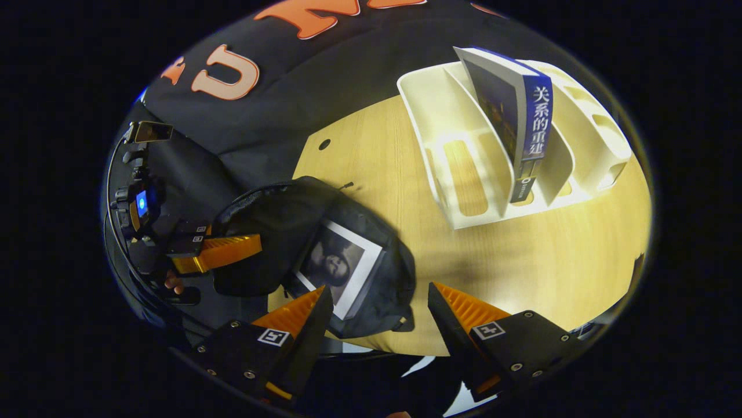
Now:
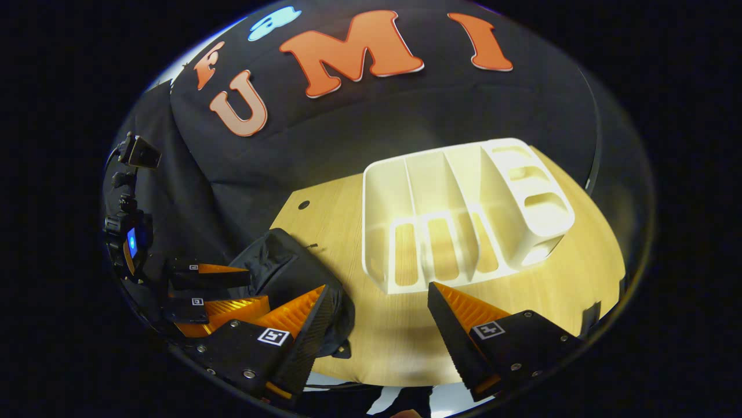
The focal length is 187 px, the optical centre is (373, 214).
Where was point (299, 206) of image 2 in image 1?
[319, 148]
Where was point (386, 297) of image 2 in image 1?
[452, 233]
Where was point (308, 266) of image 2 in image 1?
[347, 209]
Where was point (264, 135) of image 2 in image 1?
[260, 89]
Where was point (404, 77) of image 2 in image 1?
[409, 7]
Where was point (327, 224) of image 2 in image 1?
[356, 160]
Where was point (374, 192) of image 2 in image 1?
[415, 105]
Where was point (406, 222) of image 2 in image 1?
[456, 139]
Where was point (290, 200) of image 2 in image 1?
[307, 145]
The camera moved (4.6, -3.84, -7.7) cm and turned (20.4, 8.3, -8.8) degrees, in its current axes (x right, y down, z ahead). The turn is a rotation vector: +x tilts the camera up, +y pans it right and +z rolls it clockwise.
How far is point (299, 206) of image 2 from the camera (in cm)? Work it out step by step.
Same point in image 1: (319, 148)
Lens distortion: too large to triangulate
Depth by eye ≈ 73.1 cm
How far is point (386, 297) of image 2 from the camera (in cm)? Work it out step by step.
Same point in image 1: (452, 233)
Lens distortion: too large to triangulate
Depth by eye ≈ 32.5 cm
